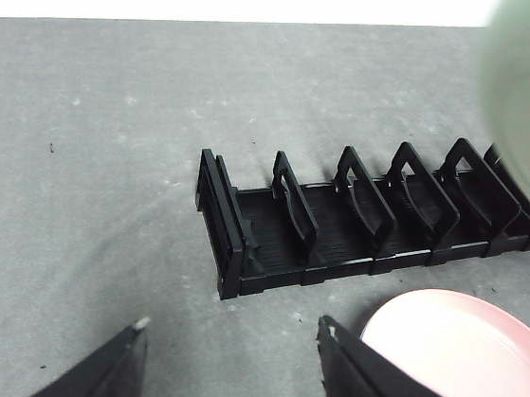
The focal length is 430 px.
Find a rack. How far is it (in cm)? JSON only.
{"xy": [351, 223], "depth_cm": 45.6}
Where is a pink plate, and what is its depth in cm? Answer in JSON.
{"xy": [460, 354], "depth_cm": 39.6}
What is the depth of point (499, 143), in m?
0.229
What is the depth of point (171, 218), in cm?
44.6
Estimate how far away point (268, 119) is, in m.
0.572
